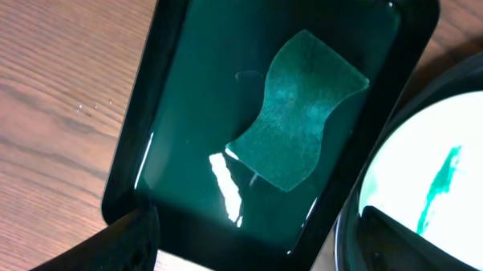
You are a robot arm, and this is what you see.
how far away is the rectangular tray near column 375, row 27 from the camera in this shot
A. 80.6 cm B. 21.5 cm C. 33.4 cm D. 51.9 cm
B
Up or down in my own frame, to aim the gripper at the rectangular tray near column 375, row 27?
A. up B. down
A
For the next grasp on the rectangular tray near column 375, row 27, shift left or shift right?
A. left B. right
B
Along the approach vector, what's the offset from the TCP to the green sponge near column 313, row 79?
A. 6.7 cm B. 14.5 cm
B
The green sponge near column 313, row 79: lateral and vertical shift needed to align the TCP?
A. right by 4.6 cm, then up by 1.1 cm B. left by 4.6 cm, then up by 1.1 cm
A
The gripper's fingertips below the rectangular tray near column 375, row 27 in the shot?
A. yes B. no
A
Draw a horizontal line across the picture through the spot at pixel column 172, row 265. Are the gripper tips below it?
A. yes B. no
B
